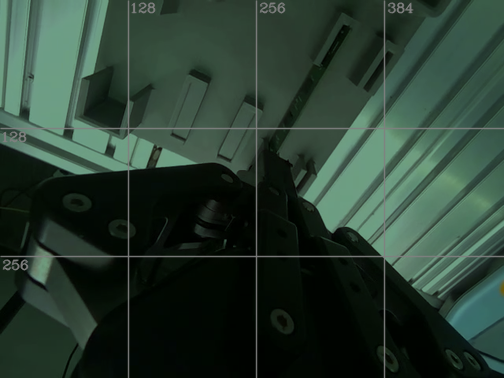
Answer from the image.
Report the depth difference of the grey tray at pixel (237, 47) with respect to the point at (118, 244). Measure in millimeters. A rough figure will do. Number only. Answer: 164
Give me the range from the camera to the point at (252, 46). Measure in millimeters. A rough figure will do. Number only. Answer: 233
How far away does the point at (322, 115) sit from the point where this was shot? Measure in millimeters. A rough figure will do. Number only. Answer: 258
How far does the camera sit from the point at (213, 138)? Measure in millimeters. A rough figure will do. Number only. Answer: 273
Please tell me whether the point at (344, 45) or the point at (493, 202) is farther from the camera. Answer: point at (493, 202)
